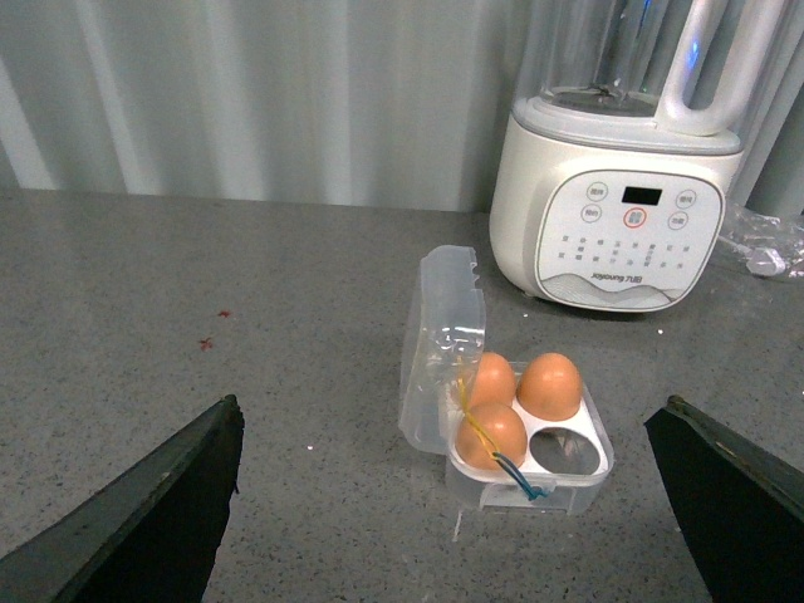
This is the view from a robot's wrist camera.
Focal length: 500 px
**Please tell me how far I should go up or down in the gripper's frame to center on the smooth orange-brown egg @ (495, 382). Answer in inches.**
Down by 5.2 inches

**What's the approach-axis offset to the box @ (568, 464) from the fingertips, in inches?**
About 5.4 inches

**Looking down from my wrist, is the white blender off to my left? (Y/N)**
N

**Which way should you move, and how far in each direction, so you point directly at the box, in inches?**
Right by 3.6 inches, then down by 6.4 inches

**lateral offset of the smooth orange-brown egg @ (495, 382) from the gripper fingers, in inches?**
Right by 2.0 inches

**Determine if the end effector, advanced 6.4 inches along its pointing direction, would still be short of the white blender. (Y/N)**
Y

